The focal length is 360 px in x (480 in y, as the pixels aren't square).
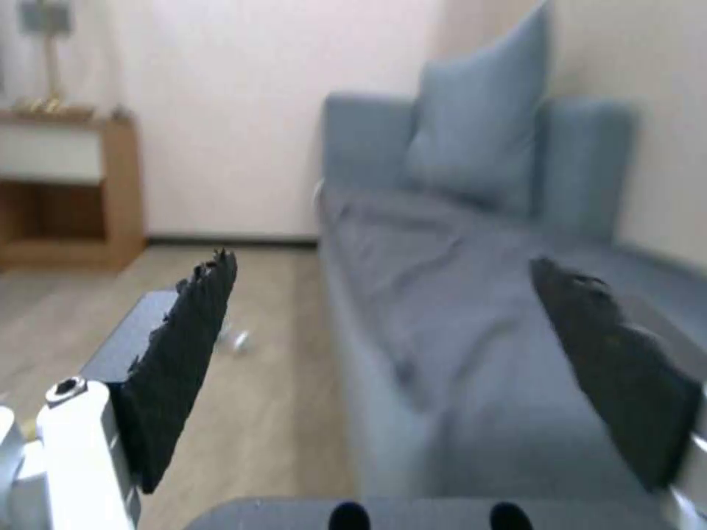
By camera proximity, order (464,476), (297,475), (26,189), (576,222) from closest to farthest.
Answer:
1. (464,476)
2. (297,475)
3. (576,222)
4. (26,189)

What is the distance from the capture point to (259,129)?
5.552 ft

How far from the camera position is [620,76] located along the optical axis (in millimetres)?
1028

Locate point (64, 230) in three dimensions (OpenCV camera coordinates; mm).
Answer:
(-1267, -120, 1557)

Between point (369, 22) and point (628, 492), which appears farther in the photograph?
point (369, 22)

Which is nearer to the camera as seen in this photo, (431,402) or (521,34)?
(431,402)

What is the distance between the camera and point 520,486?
1.112ft

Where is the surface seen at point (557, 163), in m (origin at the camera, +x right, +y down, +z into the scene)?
(0.607, -0.234, 1.067)

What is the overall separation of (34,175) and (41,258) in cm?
24.1

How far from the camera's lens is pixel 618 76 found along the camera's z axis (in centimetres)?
103.2

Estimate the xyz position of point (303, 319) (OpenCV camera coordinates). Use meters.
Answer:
(-0.176, 0.136, 1.236)

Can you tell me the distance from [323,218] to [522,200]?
0.64 meters

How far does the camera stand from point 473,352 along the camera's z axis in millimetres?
400

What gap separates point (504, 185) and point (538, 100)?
0.21m

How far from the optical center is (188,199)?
1700mm

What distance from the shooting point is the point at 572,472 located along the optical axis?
348 mm

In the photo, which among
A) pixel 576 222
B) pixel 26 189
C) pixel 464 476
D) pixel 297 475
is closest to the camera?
pixel 464 476

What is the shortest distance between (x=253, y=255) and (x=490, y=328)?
1.43 m

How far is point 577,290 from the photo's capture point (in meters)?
0.10

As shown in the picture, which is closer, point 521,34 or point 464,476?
point 464,476

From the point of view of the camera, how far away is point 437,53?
5.722ft

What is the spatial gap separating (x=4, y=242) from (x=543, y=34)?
193.7cm

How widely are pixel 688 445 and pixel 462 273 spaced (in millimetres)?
561
